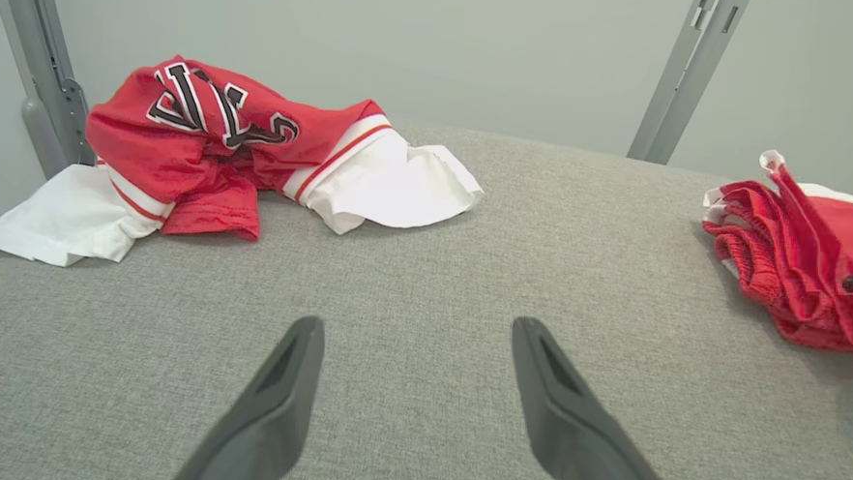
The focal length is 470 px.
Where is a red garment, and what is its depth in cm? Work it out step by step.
Position in the image: (197, 134)
Opposite edges: (213, 231), (248, 78)
Span in the image = √((248 - 213)² + (231 - 78)²) = 157 px
Actual span ≈ 9.7 cm
Depth = focal length · actual span / span in the image = 470 · 9.7 / 157 = 29.0 cm
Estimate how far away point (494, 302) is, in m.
0.278
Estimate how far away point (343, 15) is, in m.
0.710
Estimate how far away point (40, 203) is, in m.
0.297
